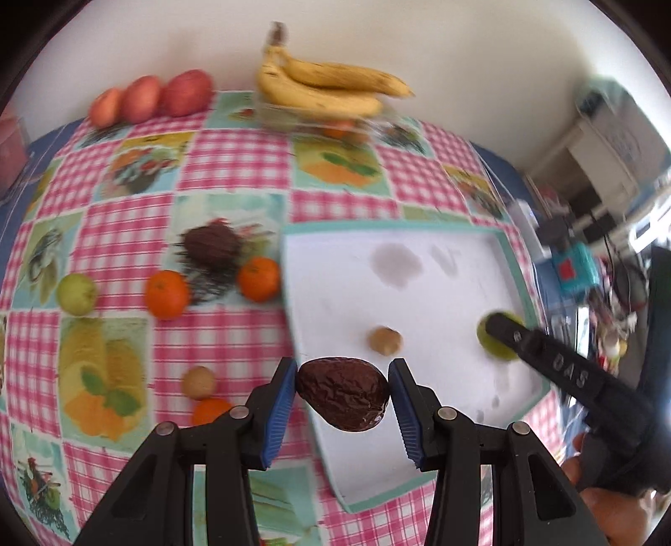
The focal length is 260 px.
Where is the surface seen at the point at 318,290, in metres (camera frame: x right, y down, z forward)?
(-0.018, -0.004, 0.217)

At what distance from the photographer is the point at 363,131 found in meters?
0.269

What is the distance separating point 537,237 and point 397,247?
30.0 centimetres

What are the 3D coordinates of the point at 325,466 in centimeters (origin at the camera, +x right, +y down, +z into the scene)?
(-1.0, 11.5, 14.6)

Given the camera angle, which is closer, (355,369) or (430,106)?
(355,369)

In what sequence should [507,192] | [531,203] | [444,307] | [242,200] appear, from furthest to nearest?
[531,203]
[507,192]
[444,307]
[242,200]

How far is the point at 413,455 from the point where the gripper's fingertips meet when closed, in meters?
0.070

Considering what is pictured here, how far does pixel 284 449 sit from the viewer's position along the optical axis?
168 millimetres

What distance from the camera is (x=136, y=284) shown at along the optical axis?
0.173 meters

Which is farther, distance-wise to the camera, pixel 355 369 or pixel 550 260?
pixel 550 260

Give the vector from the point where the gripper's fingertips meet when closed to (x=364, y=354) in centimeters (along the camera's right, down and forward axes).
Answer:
(2.1, 1.4, 7.9)

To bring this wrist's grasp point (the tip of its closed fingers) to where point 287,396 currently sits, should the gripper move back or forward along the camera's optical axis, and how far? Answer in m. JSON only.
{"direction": "back", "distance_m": 0.040}

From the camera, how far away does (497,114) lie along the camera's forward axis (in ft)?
1.229

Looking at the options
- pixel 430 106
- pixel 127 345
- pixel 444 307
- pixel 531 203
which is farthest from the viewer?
pixel 531 203

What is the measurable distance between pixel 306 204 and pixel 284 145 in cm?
10.1

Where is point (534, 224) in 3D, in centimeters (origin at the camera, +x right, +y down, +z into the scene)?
(34.8, -12.7, 35.3)

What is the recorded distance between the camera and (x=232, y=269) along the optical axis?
206mm

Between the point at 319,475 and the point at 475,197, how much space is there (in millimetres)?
412

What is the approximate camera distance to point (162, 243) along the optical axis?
0.192 metres

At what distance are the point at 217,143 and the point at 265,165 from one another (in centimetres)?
7.9

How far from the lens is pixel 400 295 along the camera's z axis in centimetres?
24.0

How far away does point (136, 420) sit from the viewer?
13.7 centimetres

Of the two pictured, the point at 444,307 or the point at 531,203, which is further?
the point at 531,203

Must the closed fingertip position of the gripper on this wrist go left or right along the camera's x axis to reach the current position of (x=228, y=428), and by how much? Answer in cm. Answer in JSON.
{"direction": "left", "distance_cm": 3.2}

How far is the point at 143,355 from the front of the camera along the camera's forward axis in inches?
6.22

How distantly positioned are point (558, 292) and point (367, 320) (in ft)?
1.347

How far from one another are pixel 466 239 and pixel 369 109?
0.680ft
